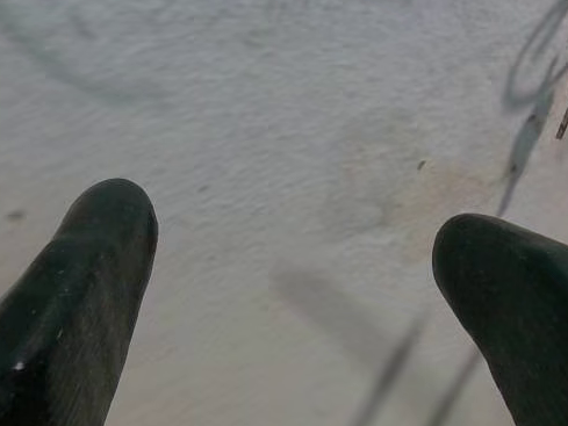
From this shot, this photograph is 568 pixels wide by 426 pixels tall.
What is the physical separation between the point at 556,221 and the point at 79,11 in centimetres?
24.4

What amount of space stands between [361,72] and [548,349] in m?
0.100

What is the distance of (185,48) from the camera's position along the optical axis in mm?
122

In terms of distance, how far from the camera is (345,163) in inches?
6.55

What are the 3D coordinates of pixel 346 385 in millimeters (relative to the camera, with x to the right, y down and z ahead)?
(32, 90, 252)

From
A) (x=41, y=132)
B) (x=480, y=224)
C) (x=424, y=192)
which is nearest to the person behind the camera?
(x=480, y=224)

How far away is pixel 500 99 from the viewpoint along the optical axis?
0.181 m

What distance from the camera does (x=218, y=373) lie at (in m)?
0.201

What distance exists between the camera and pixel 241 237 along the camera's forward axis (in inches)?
6.46

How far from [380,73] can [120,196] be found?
9.4cm

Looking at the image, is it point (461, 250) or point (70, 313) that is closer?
point (70, 313)

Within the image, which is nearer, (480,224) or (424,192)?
(480,224)

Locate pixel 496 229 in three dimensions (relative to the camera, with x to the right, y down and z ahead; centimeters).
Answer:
(3.9, 0.3, 8.9)

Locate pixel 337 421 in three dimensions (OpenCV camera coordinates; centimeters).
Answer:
(2.9, 11.6, 26.9)

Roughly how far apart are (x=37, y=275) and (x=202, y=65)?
7.8cm

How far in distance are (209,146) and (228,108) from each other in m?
0.013

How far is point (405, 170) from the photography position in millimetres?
182

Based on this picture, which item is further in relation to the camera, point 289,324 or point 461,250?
point 289,324

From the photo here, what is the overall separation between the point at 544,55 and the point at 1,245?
0.194m

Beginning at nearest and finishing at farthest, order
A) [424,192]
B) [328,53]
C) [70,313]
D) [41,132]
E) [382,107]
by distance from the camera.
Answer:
[70,313]
[41,132]
[328,53]
[382,107]
[424,192]

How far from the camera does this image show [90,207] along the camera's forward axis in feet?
0.287

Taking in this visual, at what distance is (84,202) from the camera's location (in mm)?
92

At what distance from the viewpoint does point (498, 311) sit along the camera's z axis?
3.36 inches
